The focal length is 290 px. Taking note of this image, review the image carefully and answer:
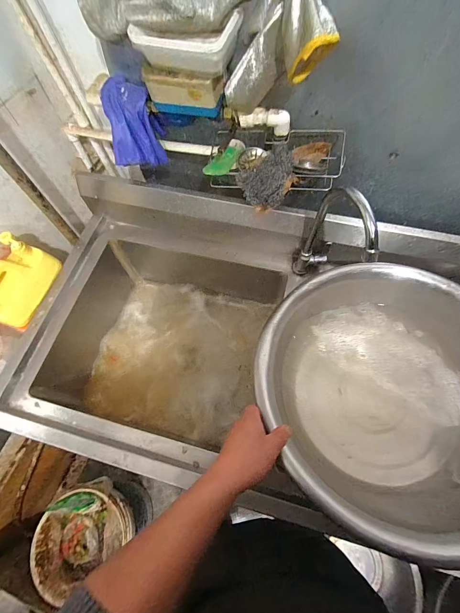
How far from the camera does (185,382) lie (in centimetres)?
83.1

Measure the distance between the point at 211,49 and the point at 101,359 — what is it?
769 millimetres

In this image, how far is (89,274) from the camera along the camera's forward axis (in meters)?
0.750

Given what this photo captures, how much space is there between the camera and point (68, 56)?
620 mm

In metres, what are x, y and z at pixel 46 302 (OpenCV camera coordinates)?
(-0.442, -0.010, 0.686)

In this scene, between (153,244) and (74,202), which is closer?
(153,244)

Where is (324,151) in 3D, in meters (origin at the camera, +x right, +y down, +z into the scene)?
(0.196, -0.319, 0.589)

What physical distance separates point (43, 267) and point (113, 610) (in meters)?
0.660

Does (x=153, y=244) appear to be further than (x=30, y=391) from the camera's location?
Yes

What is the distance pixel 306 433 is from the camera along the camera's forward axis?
0.537 meters

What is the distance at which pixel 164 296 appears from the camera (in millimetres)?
938

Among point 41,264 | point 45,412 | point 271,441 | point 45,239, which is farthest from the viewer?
point 45,239

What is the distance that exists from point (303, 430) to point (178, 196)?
57.1 cm

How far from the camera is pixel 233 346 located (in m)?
0.868

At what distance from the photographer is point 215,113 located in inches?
20.80

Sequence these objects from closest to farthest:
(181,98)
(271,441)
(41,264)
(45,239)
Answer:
(271,441), (181,98), (41,264), (45,239)

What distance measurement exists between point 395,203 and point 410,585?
1.223 m

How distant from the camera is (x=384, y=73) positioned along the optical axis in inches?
18.23

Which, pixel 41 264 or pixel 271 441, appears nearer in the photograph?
pixel 271 441

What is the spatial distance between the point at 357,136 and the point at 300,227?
199 mm

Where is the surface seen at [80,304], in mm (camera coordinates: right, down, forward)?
(-389, -4, 742)

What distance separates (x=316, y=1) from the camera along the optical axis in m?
0.371

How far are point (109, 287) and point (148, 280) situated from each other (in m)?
0.152
